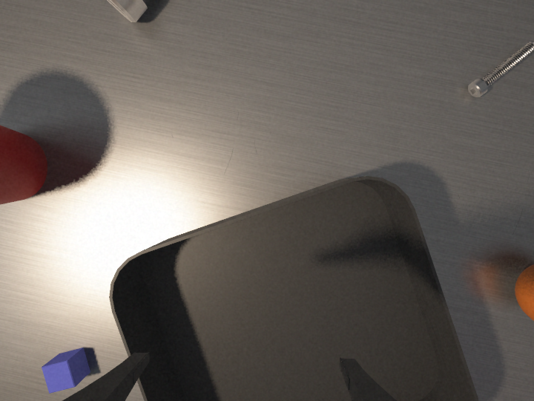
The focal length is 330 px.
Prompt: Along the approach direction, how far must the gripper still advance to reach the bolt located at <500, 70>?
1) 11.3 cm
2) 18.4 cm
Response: 1

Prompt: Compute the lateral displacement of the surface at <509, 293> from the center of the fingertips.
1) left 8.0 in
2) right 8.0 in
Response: 2

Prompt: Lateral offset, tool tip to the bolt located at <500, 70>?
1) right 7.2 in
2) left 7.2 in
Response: 1

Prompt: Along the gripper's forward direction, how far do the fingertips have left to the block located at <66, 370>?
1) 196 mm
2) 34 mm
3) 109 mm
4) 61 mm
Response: 3

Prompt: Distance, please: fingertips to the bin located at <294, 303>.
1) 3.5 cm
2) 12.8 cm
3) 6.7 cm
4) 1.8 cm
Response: 2

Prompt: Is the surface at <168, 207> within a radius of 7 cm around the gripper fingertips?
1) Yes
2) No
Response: 2

